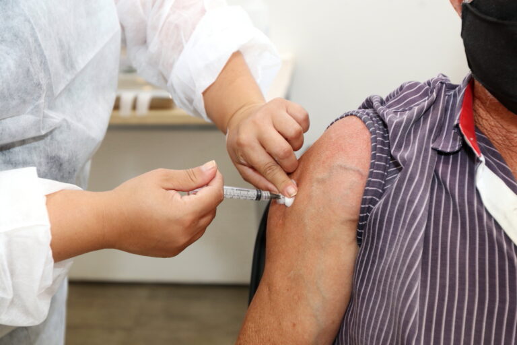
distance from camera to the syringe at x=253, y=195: 83 centimetres.
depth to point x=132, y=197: 74 centimetres.
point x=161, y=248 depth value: 76 centimetres.
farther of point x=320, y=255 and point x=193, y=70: Point x=193, y=70.
